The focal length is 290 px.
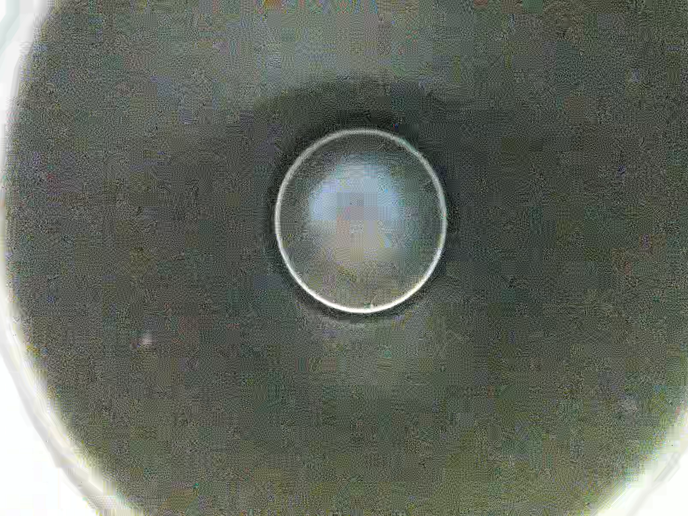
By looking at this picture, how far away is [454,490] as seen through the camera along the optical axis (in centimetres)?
7.1

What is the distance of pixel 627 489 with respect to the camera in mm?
52

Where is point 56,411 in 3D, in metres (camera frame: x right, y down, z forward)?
(-0.053, 0.027, 0.058)

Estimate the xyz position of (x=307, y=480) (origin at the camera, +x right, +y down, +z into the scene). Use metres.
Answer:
(-0.008, 0.046, 0.064)

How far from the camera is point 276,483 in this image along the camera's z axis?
73mm

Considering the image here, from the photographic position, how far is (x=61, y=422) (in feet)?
0.19

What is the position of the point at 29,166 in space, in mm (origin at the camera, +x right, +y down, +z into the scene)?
(-61, -17, 61)

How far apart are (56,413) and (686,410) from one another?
119 mm

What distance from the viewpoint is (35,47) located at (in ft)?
0.19

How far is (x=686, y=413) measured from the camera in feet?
0.17

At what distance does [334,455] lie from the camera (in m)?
0.09

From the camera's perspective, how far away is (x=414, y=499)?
0.200ft

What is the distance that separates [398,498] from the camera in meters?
0.07
